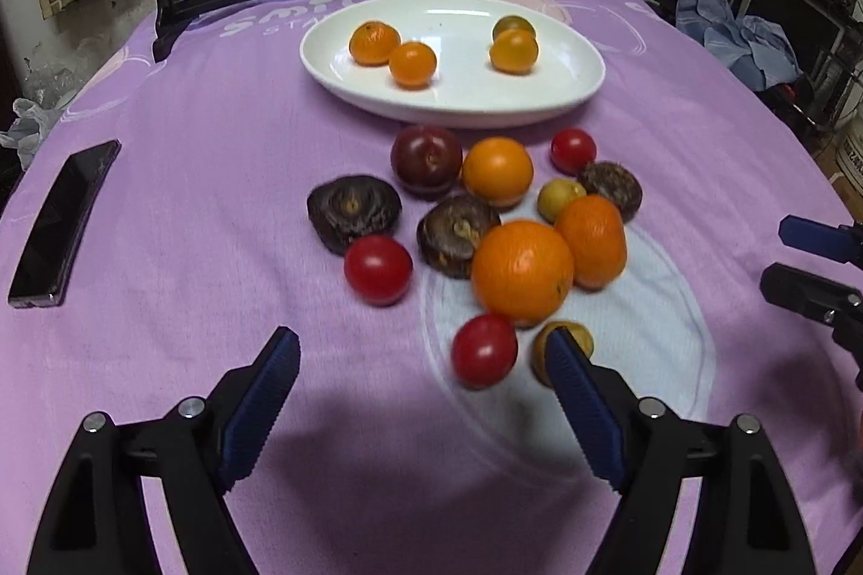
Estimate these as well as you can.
Q1. In the camera image, which one lacks the other on its left side: the orange fruit at (522, 270) or the red cherry tomato at (377, 265)?
A1. the red cherry tomato

Q2. Keeping the red cherry tomato at (377, 265) visible while masking the orange fruit at (522, 270), from which side of the image should a card slide in: right or left?
A2. right

